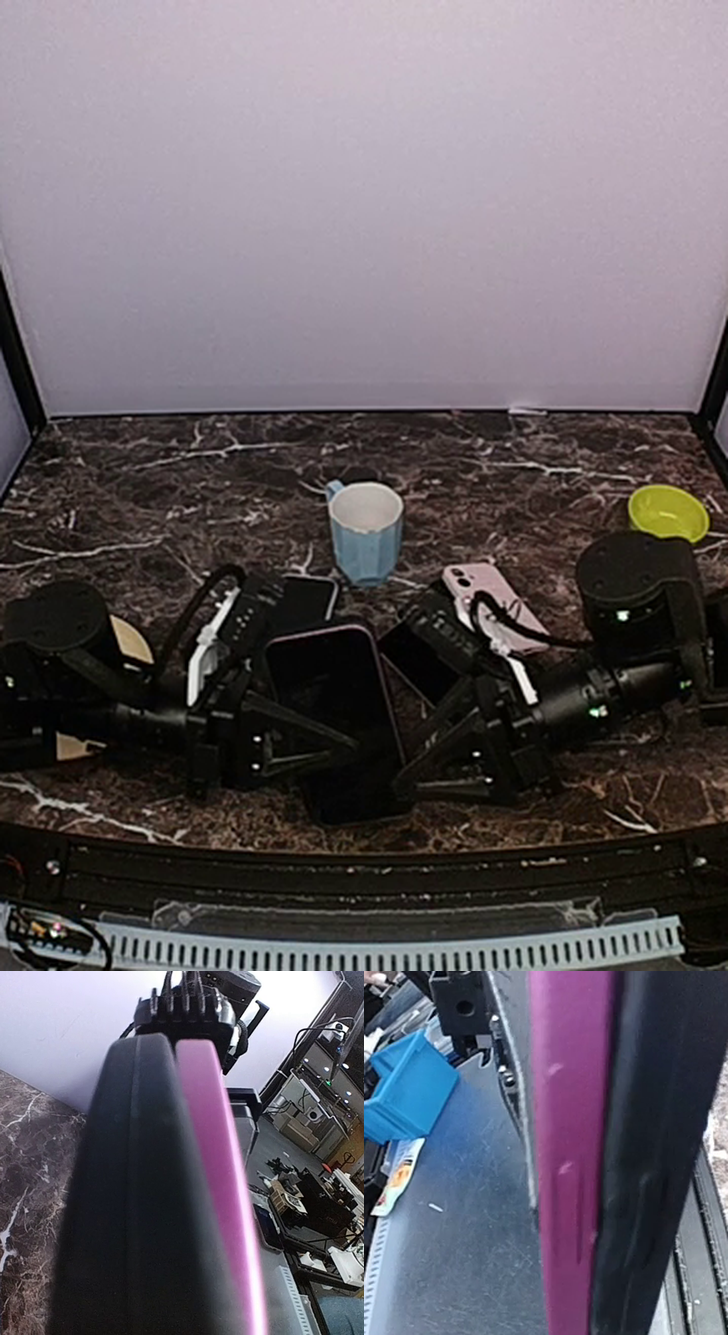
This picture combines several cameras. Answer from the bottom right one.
distance from camera to the surface at (416, 1284) in inches? Leave out the unit.

19.4

Please compare the surface at (633, 1297) and the surface at (398, 1188) and say which is nearer to the camera.

surface at (633, 1297)

Can you tell me whether the surface at (444, 1144) or the surface at (482, 1334) is closer to the camera?

surface at (482, 1334)

How far is the surface at (692, 988) from me, looking through this camera in inches? Leave out the unit.

1.8

What's the depth to the surface at (427, 1076) in inches? Leave out the unit.

26.9

